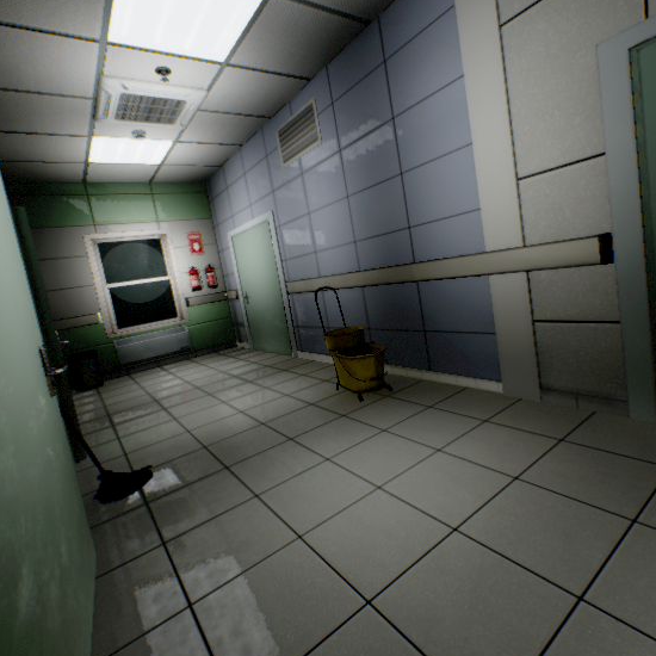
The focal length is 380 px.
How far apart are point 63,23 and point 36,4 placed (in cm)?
21

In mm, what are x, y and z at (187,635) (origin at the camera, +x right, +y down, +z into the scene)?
(-498, 1094, 1443)

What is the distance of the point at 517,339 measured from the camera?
2.81m

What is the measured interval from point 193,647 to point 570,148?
3070mm

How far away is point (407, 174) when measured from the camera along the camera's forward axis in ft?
10.9

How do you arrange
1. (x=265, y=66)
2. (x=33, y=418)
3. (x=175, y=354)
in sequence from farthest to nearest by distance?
1. (x=175, y=354)
2. (x=265, y=66)
3. (x=33, y=418)

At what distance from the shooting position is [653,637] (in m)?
1.12

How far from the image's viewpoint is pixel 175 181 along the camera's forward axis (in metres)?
7.08

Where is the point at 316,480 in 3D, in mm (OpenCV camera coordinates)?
(-61, 889, 2301)

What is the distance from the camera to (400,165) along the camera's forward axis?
336 cm

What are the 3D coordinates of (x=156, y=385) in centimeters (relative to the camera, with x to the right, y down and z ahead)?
(-241, 80, 555)

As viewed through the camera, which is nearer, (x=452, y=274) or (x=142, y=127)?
(x=452, y=274)

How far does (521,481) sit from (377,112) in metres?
3.20

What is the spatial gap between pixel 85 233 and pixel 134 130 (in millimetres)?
2496

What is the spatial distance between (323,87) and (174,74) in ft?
4.85

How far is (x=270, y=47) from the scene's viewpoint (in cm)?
338

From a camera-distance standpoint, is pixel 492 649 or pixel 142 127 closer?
pixel 492 649

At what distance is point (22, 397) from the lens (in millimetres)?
1249

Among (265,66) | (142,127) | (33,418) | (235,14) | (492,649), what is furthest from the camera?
(142,127)

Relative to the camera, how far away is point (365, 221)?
391 centimetres

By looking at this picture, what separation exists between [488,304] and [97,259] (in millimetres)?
6385

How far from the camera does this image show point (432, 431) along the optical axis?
8.66 ft

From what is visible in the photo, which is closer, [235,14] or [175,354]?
[235,14]
